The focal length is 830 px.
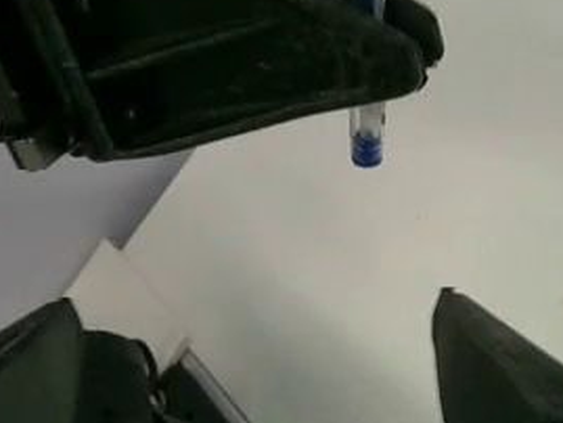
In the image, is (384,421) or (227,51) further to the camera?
(384,421)

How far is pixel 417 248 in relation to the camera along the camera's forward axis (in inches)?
18.97

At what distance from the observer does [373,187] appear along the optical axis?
0.53 m

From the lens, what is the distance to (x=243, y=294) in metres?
0.57

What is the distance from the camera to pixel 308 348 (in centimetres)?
50.3

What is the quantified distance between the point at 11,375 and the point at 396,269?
0.39m

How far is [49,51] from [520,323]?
0.958 feet

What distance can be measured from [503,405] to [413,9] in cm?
11.8

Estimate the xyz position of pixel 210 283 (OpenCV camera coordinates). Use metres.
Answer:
(-0.051, 0.052, 0.599)

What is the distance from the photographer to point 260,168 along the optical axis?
624mm

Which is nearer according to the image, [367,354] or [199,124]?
[199,124]

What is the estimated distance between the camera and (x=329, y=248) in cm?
53.2

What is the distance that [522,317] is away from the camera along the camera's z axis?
1.358 ft

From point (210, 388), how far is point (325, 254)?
0.12 metres

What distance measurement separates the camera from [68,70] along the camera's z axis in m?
0.20

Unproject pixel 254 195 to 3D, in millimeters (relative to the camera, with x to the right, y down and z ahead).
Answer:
(-20, -12, 614)

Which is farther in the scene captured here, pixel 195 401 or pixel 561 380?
pixel 195 401

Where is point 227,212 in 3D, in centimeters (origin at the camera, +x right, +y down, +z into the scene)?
(-4.1, 0.1, 62.7)

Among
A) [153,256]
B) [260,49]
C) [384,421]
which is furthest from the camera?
[153,256]

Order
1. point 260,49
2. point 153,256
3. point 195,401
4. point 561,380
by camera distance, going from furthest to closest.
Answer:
point 153,256 → point 195,401 → point 260,49 → point 561,380

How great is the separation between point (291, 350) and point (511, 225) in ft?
0.51

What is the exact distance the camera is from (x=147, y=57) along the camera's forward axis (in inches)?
7.83

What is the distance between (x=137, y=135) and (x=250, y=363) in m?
0.34
